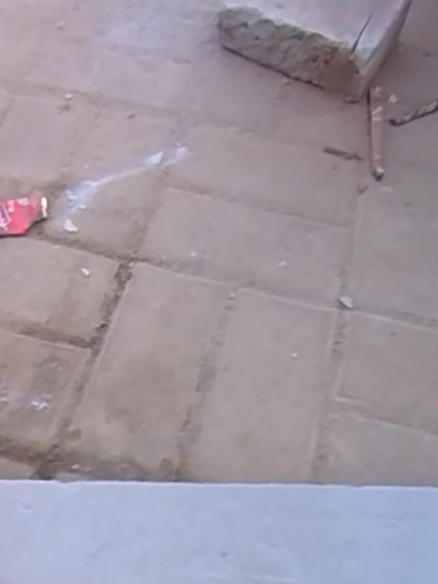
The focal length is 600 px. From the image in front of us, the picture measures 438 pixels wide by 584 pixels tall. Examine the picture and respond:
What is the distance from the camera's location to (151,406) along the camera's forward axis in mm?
506

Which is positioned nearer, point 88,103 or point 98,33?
point 88,103

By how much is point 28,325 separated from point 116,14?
49.2 cm

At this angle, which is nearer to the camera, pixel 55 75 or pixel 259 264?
pixel 259 264

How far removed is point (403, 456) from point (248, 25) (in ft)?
1.683

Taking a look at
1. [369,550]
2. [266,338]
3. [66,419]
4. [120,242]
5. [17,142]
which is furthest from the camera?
[17,142]

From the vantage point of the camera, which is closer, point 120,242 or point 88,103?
point 120,242

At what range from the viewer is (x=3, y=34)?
2.434 ft

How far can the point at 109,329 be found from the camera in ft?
1.781

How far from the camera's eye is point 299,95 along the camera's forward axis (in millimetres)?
735

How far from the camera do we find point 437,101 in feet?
2.344

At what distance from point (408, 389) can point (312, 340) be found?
89 mm

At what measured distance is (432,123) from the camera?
702mm

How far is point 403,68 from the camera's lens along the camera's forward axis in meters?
0.752

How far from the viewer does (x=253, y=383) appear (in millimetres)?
520

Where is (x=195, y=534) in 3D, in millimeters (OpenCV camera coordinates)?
(-16, 154, 380)

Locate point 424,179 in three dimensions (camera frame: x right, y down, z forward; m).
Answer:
(0.219, -0.122, 0.659)

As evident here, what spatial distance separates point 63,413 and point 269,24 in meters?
0.494

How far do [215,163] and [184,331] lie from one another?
0.214 metres

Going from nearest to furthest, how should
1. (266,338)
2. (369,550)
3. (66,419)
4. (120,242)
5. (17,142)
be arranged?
(369,550) → (66,419) → (266,338) → (120,242) → (17,142)

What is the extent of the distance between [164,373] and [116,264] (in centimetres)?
12.7

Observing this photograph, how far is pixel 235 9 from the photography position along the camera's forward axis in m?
0.708

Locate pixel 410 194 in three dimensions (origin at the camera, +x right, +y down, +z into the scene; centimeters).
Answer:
(20.0, -10.3, 64.5)
